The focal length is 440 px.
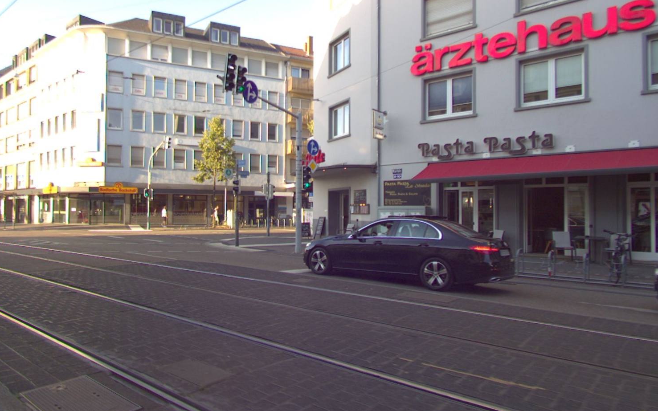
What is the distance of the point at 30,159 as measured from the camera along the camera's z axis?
139 feet

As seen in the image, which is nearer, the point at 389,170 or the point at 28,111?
the point at 389,170

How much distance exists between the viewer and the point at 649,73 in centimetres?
1331

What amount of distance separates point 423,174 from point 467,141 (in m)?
2.00

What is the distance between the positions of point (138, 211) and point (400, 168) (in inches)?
1265

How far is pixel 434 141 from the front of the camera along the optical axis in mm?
16867

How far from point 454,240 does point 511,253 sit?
1233mm

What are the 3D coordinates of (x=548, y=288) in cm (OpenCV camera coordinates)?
(470, 174, 1010)

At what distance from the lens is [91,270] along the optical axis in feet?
33.4

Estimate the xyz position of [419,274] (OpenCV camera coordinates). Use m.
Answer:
(1.76, 1.31, 8.96)

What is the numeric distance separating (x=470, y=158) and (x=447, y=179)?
1.89 meters

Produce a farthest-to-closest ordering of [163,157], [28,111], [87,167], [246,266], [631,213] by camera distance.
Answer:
1. [28,111]
2. [163,157]
3. [87,167]
4. [631,213]
5. [246,266]

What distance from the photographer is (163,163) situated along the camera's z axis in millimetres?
38114

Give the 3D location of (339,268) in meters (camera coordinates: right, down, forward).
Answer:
(0.22, 1.38, 10.14)

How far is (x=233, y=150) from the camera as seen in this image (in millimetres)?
41225

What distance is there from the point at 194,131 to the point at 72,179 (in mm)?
11124

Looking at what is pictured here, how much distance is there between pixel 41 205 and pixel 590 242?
144 feet

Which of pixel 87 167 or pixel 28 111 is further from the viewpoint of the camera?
pixel 28 111

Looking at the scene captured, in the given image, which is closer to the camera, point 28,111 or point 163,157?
point 163,157

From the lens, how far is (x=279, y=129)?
4357cm

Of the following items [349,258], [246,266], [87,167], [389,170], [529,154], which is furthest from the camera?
[87,167]

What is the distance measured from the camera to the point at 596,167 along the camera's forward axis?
12.5 meters

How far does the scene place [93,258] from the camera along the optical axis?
12.5 m
